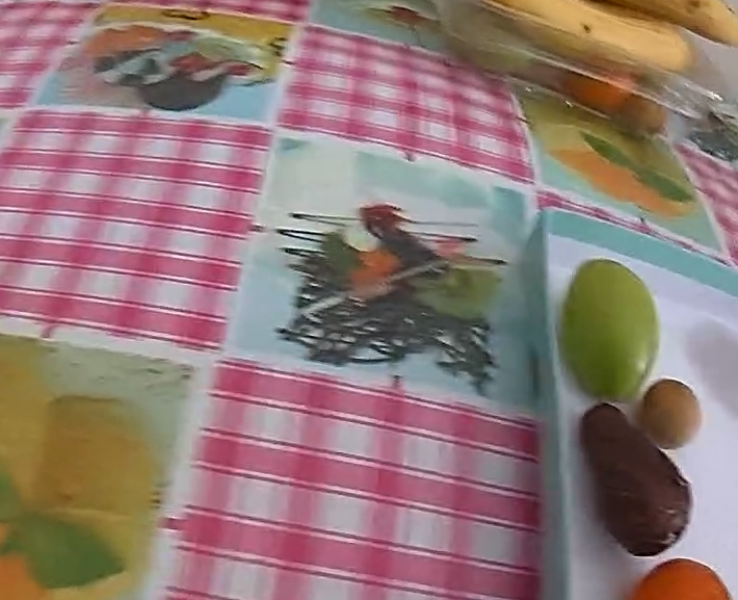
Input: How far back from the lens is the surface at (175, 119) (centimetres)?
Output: 28 cm
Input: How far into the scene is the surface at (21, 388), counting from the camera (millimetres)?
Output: 186 mm
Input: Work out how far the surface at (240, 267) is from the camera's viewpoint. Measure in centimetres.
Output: 24 cm
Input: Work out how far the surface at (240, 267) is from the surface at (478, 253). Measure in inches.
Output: 4 in
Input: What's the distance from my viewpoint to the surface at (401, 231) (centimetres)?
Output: 27 cm
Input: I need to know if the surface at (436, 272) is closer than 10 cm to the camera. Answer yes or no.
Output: no
